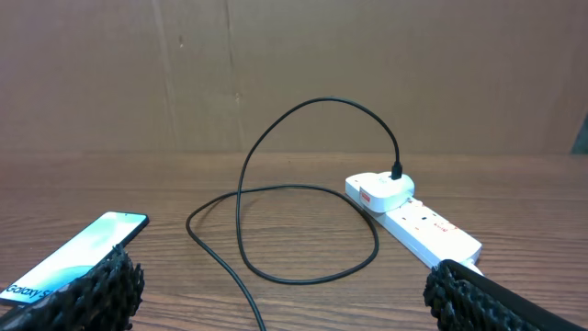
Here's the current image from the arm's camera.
Tell me whether the jaws would still fall short of the phone seen at 117,226 once pushed 0.1 m along their axis. Reply YES or NO.
YES

Give the lateral move that would center the gripper on the phone seen at 117,226. Round it. Tell me briefly.
It comes to 0.24 m left.

